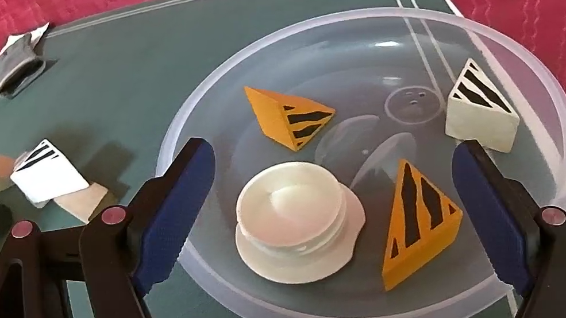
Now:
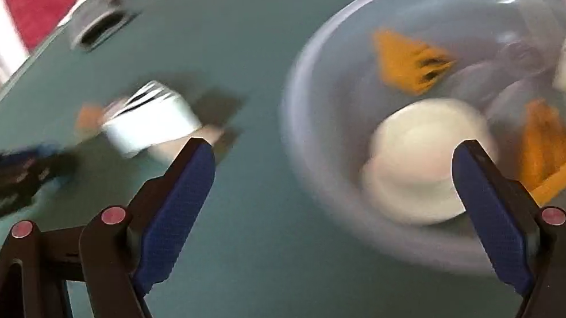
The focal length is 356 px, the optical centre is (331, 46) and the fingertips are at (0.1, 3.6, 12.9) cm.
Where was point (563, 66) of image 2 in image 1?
[453, 113]
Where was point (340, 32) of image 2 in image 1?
[219, 87]
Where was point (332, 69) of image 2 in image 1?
[209, 126]
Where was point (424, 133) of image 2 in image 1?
[285, 196]
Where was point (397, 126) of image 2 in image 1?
[259, 190]
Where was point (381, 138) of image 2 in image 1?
[243, 200]
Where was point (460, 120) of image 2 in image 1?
[321, 183]
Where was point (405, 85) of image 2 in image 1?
[281, 141]
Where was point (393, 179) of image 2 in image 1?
[254, 243]
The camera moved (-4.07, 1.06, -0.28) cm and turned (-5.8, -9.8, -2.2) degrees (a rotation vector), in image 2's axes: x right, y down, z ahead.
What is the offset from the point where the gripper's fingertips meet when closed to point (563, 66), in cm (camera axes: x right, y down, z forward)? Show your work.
In image 1: (453, 113)
Lens distortion: too large to triangulate
Estimated depth ~ 17.7 cm
Right of the camera ~ 13.7 cm
Down from the camera ~ 1.2 cm
From the fingertips = (right, down, depth) - fingertips = (13.7, 1.2, 17.7) - (0.1, 3.6, 12.9) = (13.6, -2.4, 4.8) cm
If I closed now, would that point be between the fingertips? no
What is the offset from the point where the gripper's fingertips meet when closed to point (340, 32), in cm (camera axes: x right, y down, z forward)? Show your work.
In image 1: (219, 87)
Lens distortion: too large to triangulate
Estimated depth ~ 24.0 cm
Right of the camera = (x - centre x) * depth / focal length = (340 - 331) * 24.0 / 356 = 0.6 cm
Down from the camera = (y - centre y) * depth / focal length = (32 - 46) * 24.0 / 356 = -0.9 cm
From the fingertips = (right, down, depth) - fingertips = (0.6, -0.9, 24.0) - (0.1, 3.6, 12.9) = (0.5, -4.5, 11.1) cm
If I closed now, would that point be between the fingertips? no
